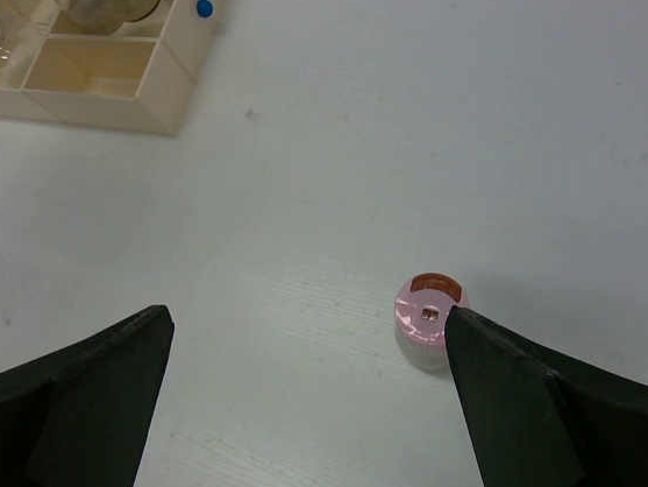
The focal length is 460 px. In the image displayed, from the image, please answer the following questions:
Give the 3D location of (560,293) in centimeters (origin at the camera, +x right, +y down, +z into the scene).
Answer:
(18.8, 3.9, 37.0)

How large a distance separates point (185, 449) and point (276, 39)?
1.447ft

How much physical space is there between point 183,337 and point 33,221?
0.257 meters

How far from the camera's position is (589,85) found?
0.419m

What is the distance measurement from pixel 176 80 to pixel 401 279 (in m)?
0.327

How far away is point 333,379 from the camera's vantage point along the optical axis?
389mm

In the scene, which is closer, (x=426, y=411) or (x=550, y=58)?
(x=426, y=411)

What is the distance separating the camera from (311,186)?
45.3cm

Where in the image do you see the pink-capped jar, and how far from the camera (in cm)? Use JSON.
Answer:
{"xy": [429, 311], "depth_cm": 28.6}

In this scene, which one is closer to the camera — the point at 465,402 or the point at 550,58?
the point at 465,402

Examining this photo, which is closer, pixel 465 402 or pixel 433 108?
pixel 465 402

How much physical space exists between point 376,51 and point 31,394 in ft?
1.577

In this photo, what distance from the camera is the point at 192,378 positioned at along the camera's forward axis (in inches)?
16.47

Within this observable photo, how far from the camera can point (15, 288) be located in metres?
0.502

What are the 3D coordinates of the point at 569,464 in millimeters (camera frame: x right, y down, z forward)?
(41, 37, 76)

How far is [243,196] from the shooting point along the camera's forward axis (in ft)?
1.537

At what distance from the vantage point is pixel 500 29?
460mm

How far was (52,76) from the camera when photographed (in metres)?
0.531
